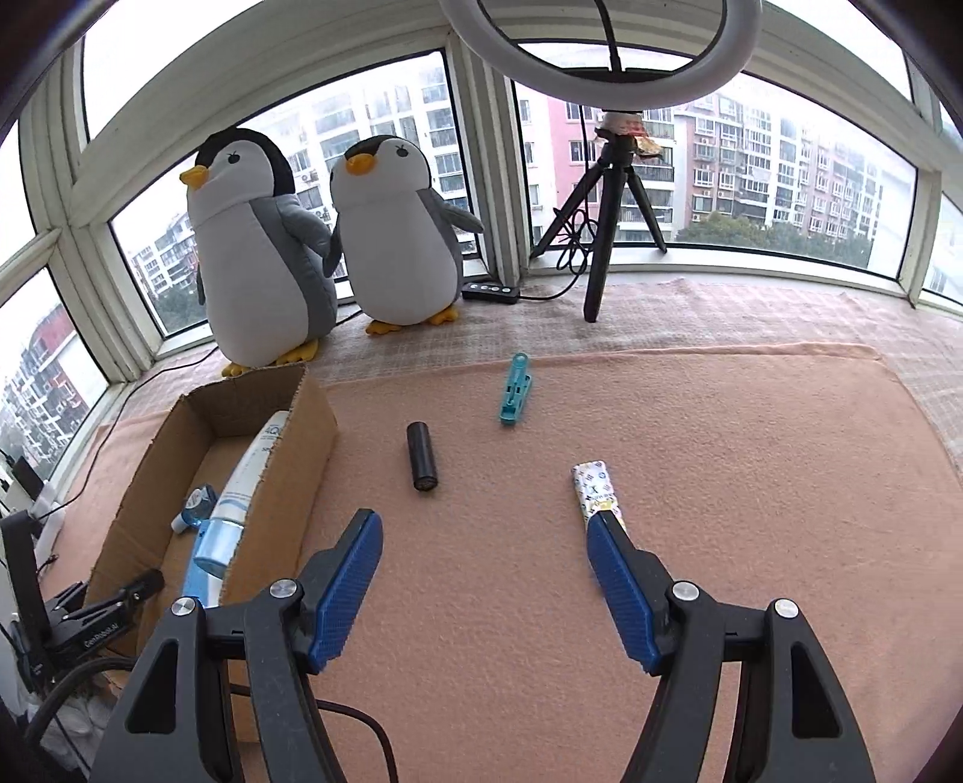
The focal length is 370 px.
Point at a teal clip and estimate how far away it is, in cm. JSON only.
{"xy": [516, 390], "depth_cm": 27.9}
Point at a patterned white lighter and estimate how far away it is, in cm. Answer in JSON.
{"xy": [594, 491], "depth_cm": 21.4}
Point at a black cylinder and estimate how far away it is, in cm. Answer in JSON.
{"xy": [422, 456], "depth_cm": 24.8}
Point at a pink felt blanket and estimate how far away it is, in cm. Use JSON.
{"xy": [723, 422], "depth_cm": 24.4}
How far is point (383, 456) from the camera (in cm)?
27.3
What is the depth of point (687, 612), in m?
0.064
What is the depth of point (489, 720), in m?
0.139
